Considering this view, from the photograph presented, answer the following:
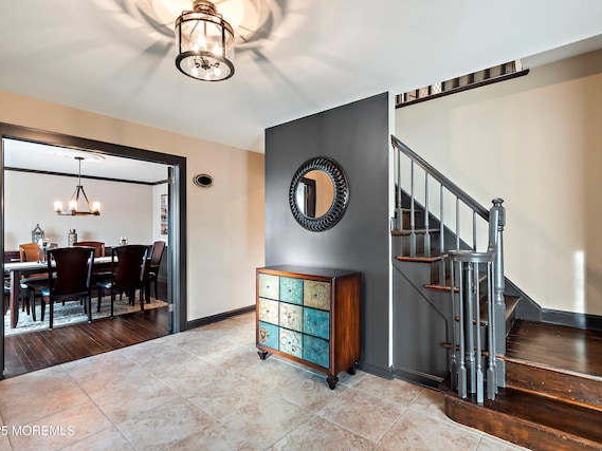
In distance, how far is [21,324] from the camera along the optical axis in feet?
13.5

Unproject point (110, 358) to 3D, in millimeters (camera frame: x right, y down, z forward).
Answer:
(-1854, 1300, 2996)

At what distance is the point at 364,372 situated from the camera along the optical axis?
2.69 metres

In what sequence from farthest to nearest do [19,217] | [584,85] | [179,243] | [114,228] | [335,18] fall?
[114,228] > [19,217] > [179,243] > [584,85] > [335,18]

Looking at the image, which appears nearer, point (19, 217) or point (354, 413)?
point (354, 413)

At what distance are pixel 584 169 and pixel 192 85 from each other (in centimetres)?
337

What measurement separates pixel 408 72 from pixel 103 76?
237 cm

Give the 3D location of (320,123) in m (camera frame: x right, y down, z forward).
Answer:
(0.20, -1.05, 3.08)

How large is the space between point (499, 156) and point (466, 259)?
1.61 m

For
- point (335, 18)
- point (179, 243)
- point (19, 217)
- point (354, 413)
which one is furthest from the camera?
point (19, 217)

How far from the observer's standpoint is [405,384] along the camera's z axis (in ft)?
8.05

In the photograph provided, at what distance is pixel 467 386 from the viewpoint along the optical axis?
6.66 ft

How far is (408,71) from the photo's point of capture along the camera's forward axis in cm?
228

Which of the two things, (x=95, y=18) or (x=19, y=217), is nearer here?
(x=95, y=18)

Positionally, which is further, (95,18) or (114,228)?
(114,228)

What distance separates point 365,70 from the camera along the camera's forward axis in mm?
2266

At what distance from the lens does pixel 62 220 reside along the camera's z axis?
6384mm

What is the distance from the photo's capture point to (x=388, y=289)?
2598 millimetres

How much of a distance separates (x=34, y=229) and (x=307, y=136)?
19.8 feet

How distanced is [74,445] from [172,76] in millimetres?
2553

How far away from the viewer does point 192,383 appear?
248cm

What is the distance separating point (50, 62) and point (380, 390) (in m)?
3.46

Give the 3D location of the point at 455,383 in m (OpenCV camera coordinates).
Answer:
(1.09, 1.11, 2.10)
